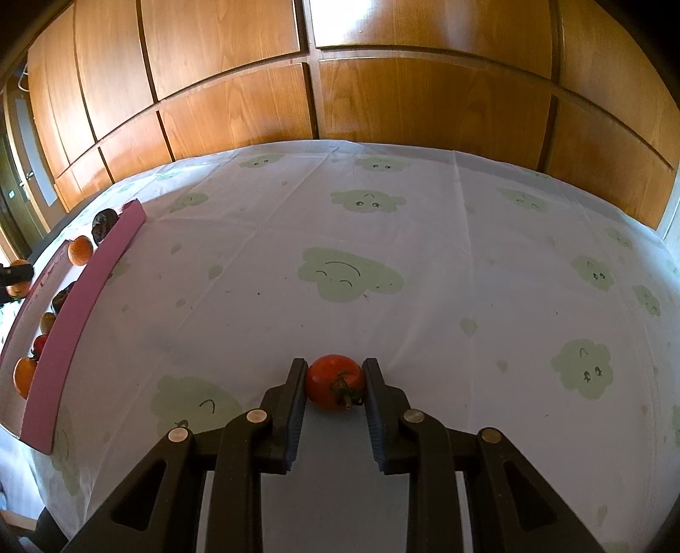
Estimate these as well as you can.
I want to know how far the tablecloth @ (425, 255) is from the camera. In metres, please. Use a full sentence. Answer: The camera sees the tablecloth @ (425, 255) at a depth of 0.175 m.
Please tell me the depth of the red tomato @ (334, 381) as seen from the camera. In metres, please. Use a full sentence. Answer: Judging by eye, the red tomato @ (334, 381) is 0.104 m from the camera.
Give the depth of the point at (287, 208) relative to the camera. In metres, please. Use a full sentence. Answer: The point at (287, 208) sits 0.227 m from the camera.
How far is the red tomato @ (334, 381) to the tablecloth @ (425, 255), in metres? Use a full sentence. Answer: The red tomato @ (334, 381) and the tablecloth @ (425, 255) sit about 0.115 m from each other.
